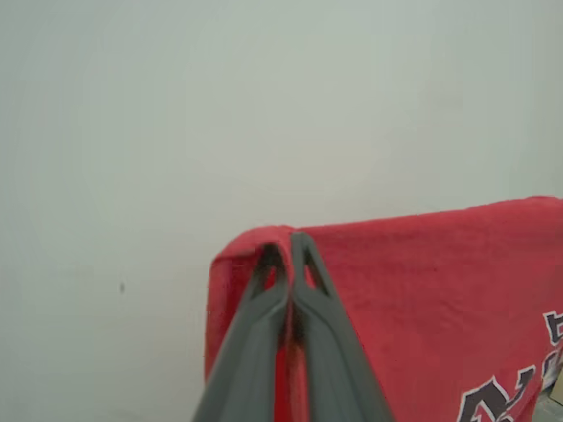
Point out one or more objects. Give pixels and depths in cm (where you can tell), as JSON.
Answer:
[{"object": "garment", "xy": [429, 280]}, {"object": "pale wall", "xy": [104, 122], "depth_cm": 28.1}]

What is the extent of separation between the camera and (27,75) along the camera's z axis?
0.252 meters

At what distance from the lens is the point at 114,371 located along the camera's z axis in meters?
0.350

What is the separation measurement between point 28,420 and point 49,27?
0.343 metres

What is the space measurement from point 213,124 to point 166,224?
0.102 meters

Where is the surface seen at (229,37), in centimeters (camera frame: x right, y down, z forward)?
(-4.6, -15.8, 31.1)

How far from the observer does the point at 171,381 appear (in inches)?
15.03

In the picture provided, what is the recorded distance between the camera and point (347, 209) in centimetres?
42.3

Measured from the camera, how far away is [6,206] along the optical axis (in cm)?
26.9

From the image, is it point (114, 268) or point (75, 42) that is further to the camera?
point (114, 268)

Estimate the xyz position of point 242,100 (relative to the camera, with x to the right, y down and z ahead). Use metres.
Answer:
(-0.036, -0.104, 0.328)

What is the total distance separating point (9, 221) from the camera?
0.894ft

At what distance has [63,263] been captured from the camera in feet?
0.987

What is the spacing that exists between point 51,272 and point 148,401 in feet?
0.571

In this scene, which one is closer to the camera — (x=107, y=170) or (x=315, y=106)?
(x=107, y=170)

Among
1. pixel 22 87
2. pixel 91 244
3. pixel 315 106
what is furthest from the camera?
pixel 315 106

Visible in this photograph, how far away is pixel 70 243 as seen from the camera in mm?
298

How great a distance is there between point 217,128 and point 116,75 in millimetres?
93
